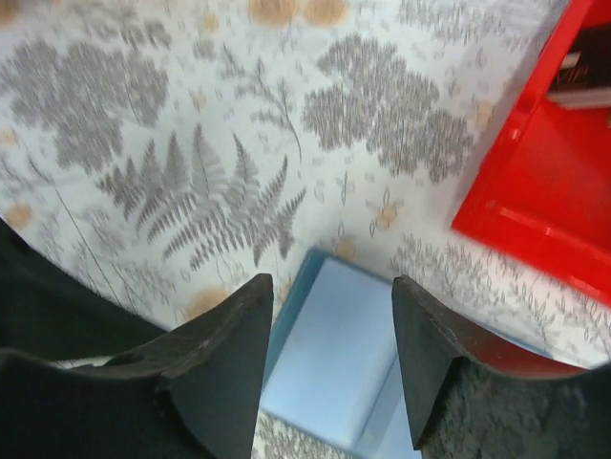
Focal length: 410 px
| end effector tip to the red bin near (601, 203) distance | 19.8cm. |
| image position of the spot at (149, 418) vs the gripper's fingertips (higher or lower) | Lower. |
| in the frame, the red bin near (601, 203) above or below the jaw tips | Above. |
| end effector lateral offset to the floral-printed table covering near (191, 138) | 10.4cm left. |
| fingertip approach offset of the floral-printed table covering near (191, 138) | 16.4cm. |
